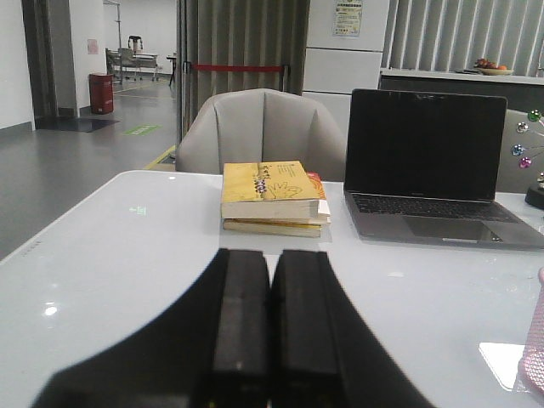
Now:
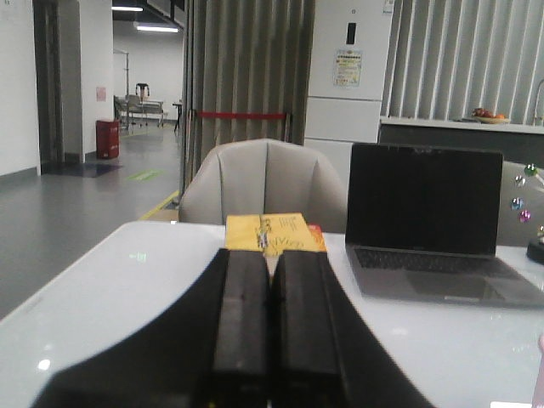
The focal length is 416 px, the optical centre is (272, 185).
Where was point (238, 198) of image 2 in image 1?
[235, 147]
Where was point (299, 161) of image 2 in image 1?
[297, 111]
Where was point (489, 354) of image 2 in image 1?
[485, 291]
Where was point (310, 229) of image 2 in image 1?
[309, 175]
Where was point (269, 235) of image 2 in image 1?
[267, 182]
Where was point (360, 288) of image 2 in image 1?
[359, 231]
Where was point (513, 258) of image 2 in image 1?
[512, 203]
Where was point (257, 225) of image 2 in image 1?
[254, 173]
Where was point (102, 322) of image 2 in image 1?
[102, 263]
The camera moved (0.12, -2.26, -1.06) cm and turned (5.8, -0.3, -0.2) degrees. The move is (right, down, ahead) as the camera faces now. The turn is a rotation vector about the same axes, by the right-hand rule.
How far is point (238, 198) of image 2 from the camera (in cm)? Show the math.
Match in image 1: (235, 147)
Lens distortion: small
Corrected for the turn = (235, 147) rotated by (-5.8, 0.3, 0.2) degrees = (237, 189)
Parallax in y = 189 - 198 = -9 px, too small to triangulate
Depth by eye ≈ 120.5 cm
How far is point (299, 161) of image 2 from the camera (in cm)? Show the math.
Match in image 1: (297, 111)
Lens distortion: small
Corrected for the turn = (297, 111) rotated by (-5.8, 0.3, 0.2) degrees = (299, 154)
Parallax in y = 154 - 161 = -7 px, too small to triangulate
Depth by eye ≈ 122.0 cm
